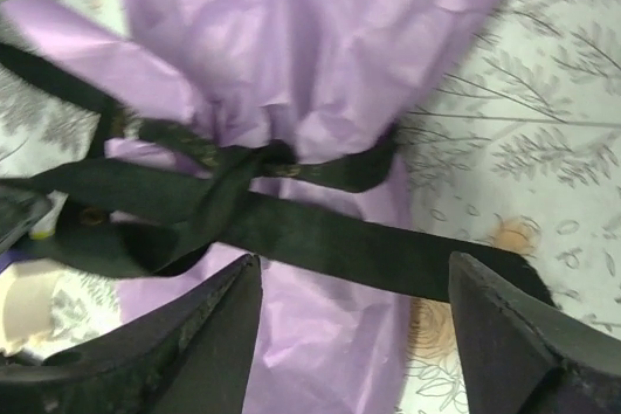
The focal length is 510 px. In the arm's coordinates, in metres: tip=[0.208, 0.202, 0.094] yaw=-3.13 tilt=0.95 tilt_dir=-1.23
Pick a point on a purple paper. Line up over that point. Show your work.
Purple paper: at (305, 16)
Spot straight below the gripper: (409, 250)
Error right in the picture ≈ -0.039 m
Error up in the picture ≈ 0.092 m
Picture right, in the arm's axes = (cos(yaw), sin(yaw)) = (cos(-3.13), sin(-3.13)) = (-1.000, -0.012)
Picture up, in the arm's axes = (-sin(yaw), cos(yaw)) = (0.012, -1.000)
Move = error right × picture right + error up × picture up = -0.039 × (-1.000, -0.012) + 0.092 × (0.012, -1.000) = (0.040, -0.092) m
Goal = tip + move = (0.208, 0.202) + (0.040, -0.092) = (0.248, 0.110) m
Length of the move = √(0.040² + (-0.092)²) = 0.100 m
Lined up before moving (within 0.02 m)? 0.100 ≥ 0.02, so no
